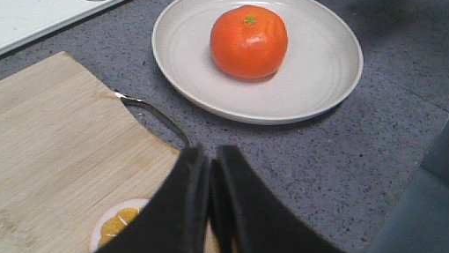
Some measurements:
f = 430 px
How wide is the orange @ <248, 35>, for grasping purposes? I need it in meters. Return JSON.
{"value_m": 0.069}
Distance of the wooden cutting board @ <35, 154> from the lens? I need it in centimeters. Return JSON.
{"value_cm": 31.4}
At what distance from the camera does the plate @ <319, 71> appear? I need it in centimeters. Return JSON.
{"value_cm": 42.2}
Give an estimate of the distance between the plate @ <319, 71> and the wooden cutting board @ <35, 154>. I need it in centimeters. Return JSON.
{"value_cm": 26.3}
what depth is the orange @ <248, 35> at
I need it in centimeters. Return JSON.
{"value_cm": 37.3}
